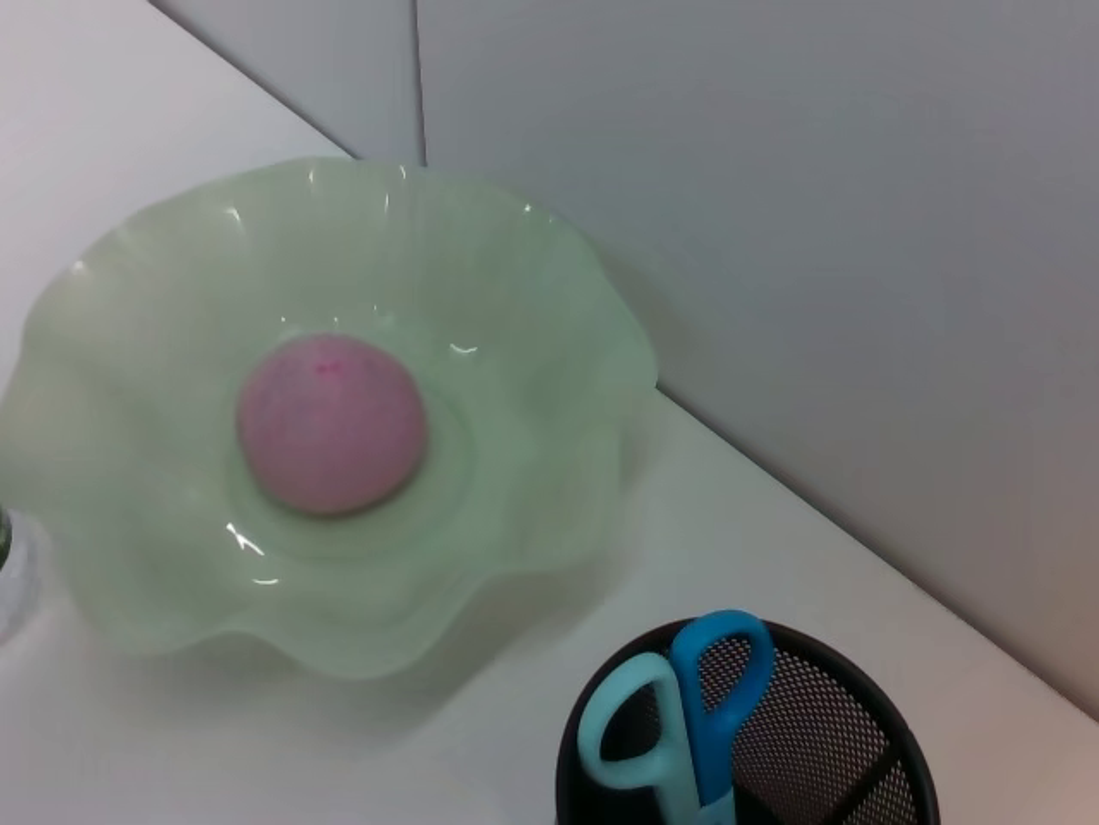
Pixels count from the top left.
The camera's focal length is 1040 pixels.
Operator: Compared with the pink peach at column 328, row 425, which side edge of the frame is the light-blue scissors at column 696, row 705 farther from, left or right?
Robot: left
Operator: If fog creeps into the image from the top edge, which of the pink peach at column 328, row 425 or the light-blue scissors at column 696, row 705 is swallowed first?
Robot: the pink peach
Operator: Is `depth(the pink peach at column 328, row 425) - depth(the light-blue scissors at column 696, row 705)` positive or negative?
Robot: positive
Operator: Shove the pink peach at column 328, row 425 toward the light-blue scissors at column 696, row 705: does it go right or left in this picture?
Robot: right
